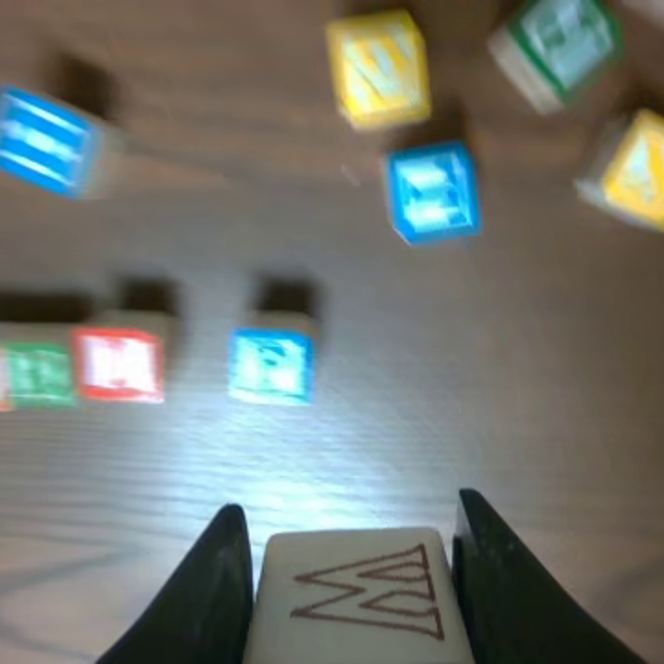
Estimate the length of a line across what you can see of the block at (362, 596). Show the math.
Real span ≈ 2.8 cm
Opposite edges: (257, 596), (454, 596)
Span in pixels = 454 - 257 = 197 px
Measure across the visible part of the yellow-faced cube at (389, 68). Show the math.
Real span ≈ 3.2 cm
Opposite edges: (335, 78), (424, 63)
Span in pixels = √((424 - 335)² + (78 - 63)²) = 90 px
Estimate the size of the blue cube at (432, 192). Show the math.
Real span ≈ 3.5 cm
Opposite edges: (425, 147), (440, 240)
Span in pixels = √((440 - 425)² + (240 - 147)²) = 94 px
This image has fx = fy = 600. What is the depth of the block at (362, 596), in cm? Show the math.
Depth = focal length · real span / span in pixels = 600 · 2.8 / 197 = 8.5 cm
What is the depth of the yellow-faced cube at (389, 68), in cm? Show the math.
Depth = focal length · real span / span in pixels = 600 · 3.2 / 90 = 21.3 cm
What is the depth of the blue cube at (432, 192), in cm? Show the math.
Depth = focal length · real span / span in pixels = 600 · 3.5 / 94 = 22.3 cm
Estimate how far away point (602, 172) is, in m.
0.232
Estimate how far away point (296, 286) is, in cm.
26.7
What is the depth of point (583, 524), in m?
0.295
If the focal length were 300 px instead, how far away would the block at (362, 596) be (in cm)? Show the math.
Depth = focal length · real span / span in pixels = 300 · 2.8 / 197 = 4.3 cm
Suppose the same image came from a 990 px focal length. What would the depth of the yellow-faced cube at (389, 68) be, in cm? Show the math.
Depth = focal length · real span / span in pixels = 990 · 3.2 / 90 = 35.2 cm
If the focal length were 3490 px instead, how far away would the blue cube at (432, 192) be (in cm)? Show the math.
Depth = focal length · real span / span in pixels = 3490 · 3.5 / 94 = 129.9 cm
